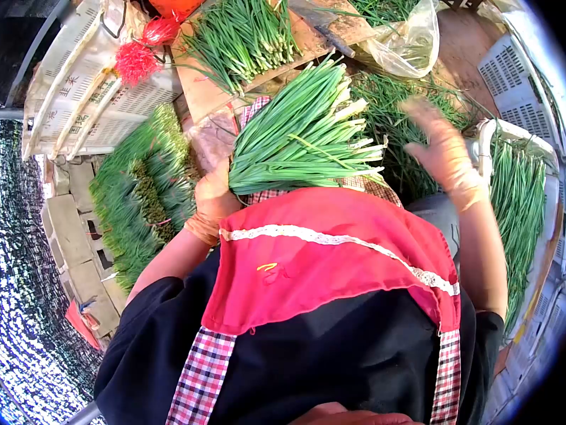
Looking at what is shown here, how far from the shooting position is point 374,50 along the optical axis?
402 millimetres

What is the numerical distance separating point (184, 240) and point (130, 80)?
1.770 feet

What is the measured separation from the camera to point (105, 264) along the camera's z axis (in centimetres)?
101.3

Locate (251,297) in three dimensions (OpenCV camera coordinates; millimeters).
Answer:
(-21, 61, 145)

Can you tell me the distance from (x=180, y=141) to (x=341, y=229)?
804mm

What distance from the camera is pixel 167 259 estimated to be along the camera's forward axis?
0.931 feet

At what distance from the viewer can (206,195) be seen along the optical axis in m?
0.313

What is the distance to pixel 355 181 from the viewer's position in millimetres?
539

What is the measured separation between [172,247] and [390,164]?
2.044ft

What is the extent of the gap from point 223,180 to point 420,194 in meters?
0.606

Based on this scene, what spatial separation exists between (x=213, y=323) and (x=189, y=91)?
2.023 feet

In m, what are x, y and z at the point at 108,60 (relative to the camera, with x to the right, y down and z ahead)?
(-0.493, -0.446, 0.355)

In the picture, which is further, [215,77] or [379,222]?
[215,77]

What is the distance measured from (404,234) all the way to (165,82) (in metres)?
0.885

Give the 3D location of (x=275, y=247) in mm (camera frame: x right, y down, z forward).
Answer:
(-6, 28, 174)

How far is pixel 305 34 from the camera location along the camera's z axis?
415 millimetres

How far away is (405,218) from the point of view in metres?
0.209

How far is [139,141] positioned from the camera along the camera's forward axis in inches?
31.55

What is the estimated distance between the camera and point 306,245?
0.574 ft
